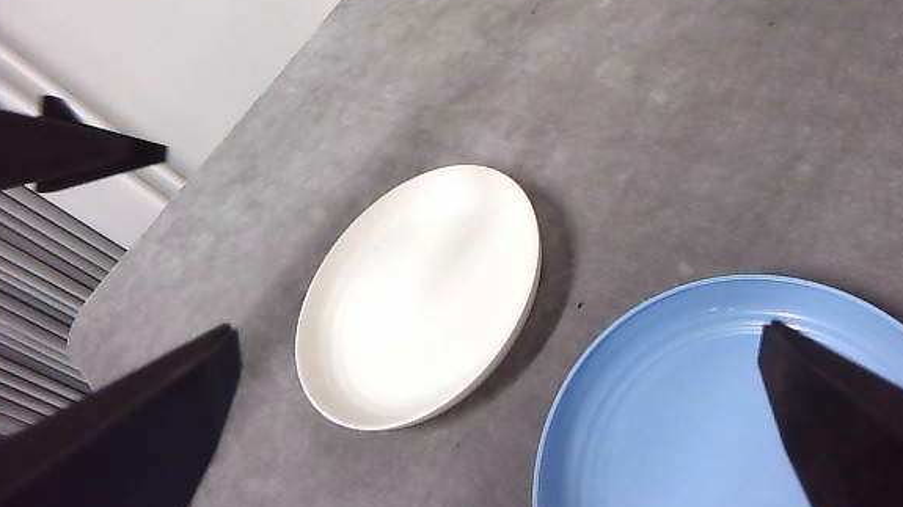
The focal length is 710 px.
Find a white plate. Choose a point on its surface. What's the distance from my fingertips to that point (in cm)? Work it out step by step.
Where the fingertips would meet: at (505, 345), depth ≈ 12.3 cm
White plate: at (418, 302), depth ≈ 50.3 cm
Ahead = object depth - fingertip depth = 50.3 - 12.3 = 38.0 cm
Right of the fingertips ≈ -5.8 cm
Down from the fingertips ≈ 6.1 cm
Total distance = sqrt(ahead^2 + right^2 + down^2) = sqrt(38.0^2 + (-5.8)^2 + 6.1^2) = 38.9 cm
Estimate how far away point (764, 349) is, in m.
0.122
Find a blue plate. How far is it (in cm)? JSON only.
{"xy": [663, 459], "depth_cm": 35.2}
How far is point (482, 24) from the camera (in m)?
0.679
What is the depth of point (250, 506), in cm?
48.1
